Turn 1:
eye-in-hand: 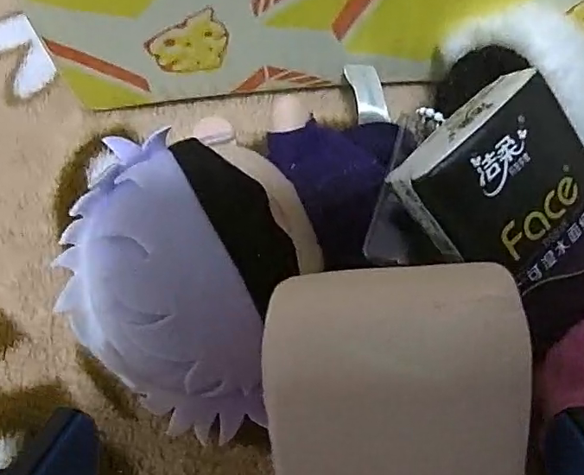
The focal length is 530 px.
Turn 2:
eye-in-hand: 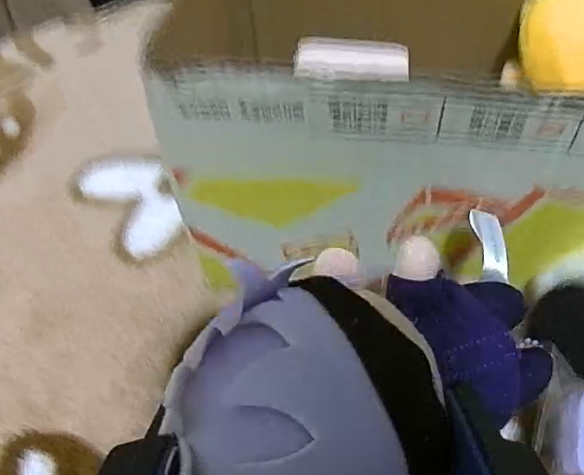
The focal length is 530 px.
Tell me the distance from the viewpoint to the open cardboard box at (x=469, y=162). 150 millimeters
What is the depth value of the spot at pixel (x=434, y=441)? 99 millimeters
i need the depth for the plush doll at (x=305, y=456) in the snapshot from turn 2 88 millimeters
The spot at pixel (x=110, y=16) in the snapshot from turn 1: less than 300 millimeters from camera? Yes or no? yes
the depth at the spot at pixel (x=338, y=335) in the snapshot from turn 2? 102 millimeters
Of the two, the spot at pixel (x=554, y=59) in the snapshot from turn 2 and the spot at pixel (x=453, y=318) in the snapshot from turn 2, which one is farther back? the spot at pixel (x=554, y=59) in the snapshot from turn 2
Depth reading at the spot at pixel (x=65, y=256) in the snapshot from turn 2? 245 millimeters
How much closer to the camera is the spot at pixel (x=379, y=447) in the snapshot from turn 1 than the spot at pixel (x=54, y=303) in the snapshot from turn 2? 135 millimeters
